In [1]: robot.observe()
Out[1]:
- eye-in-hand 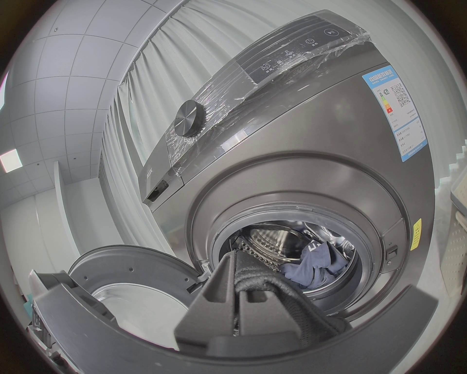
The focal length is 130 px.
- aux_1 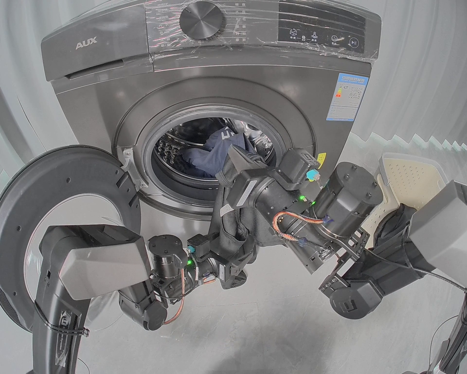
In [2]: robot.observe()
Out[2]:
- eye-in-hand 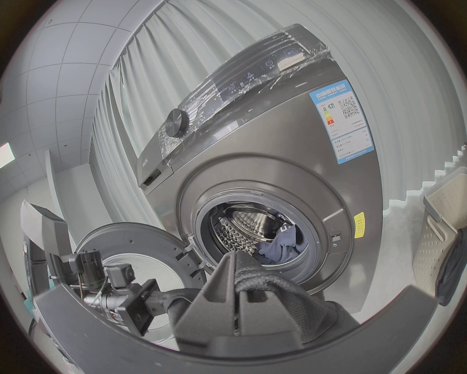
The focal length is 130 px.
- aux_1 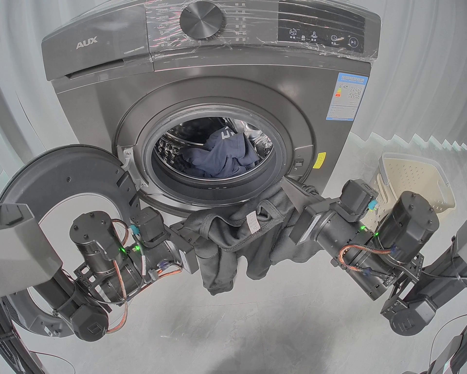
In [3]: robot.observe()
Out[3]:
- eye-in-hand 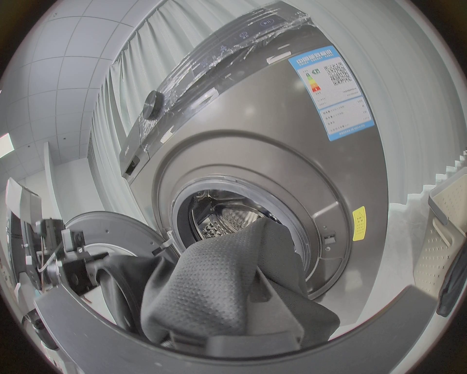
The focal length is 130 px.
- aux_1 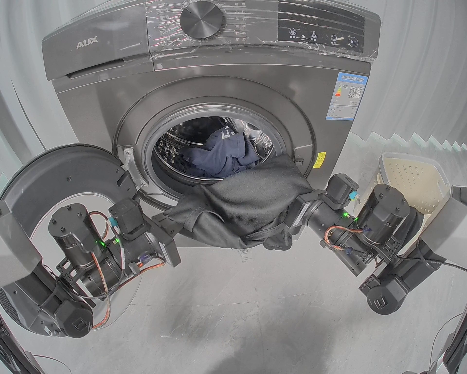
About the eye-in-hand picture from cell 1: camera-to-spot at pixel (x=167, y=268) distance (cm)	23.4
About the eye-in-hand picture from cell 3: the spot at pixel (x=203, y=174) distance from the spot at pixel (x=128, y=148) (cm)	26.6
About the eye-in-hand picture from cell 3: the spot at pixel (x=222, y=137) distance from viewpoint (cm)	17.7
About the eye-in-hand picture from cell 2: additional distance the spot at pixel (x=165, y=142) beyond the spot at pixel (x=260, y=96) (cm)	10.3
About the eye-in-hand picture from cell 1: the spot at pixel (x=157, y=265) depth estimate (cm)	22.6
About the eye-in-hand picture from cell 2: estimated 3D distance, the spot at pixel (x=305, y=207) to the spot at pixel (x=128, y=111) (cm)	178.5
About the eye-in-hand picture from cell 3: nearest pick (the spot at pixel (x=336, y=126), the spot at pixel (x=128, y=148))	spot at pixel (x=336, y=126)
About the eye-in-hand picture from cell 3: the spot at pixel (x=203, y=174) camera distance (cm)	21.7
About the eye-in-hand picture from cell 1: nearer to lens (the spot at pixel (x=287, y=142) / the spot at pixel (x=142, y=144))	spot at pixel (x=287, y=142)
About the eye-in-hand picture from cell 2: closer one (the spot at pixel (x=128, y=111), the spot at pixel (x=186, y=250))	spot at pixel (x=186, y=250)
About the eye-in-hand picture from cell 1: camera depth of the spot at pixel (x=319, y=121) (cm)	11.3
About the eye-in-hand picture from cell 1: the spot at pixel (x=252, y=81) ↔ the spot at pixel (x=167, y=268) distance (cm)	37.4
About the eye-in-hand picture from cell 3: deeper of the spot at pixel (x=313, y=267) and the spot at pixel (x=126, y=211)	spot at pixel (x=126, y=211)
